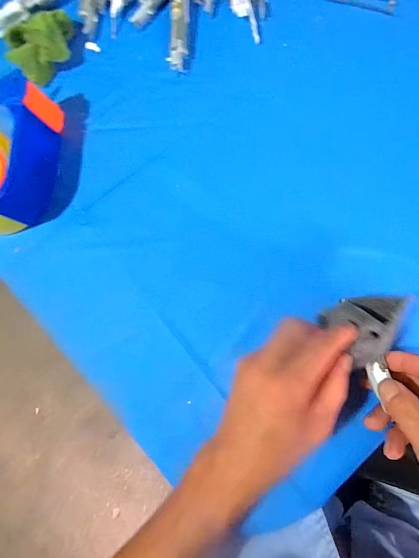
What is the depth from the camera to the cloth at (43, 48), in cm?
35.7
